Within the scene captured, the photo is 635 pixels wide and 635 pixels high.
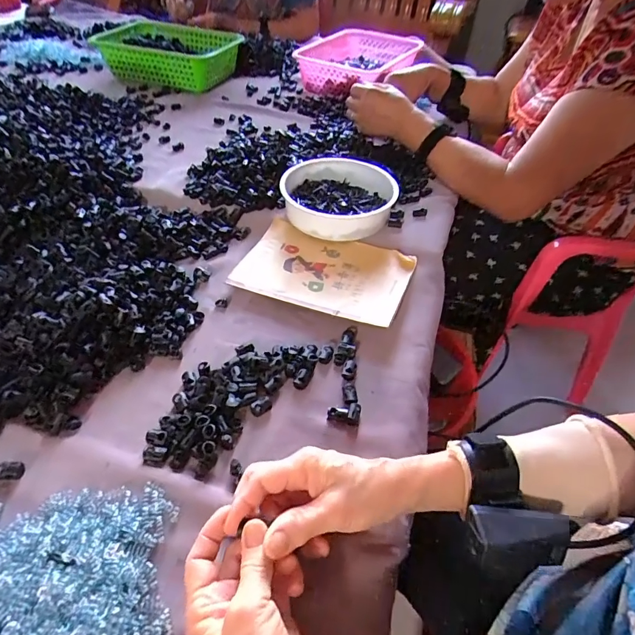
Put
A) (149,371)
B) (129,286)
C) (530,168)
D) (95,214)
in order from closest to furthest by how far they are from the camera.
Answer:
(149,371) → (129,286) → (95,214) → (530,168)

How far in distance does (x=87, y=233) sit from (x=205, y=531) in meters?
0.405

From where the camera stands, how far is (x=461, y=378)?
67.4 cm

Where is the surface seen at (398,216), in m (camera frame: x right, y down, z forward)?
(0.118, -0.148, 0.612)

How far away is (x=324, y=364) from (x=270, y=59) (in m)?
0.889

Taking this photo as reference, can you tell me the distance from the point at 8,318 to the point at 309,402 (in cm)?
33.7

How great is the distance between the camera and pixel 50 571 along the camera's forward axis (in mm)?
287

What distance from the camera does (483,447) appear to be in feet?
1.026

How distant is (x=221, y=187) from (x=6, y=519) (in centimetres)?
47.0

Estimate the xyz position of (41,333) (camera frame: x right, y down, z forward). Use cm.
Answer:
(-27.1, 1.5, 41.1)

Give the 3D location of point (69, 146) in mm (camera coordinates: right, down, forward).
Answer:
(-377, -259, 635)

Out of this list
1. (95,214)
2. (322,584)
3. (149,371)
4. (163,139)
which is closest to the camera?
(322,584)

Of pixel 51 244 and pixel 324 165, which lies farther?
pixel 324 165

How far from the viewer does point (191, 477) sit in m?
0.356

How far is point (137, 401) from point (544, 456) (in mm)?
357

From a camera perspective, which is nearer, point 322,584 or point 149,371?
point 322,584

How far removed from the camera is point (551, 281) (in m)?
0.742

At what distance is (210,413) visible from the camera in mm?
383

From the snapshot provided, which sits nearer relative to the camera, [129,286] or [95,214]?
[129,286]

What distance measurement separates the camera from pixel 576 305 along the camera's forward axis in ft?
2.565

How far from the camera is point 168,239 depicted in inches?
21.89

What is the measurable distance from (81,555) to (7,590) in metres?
0.046

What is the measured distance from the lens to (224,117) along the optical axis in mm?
833
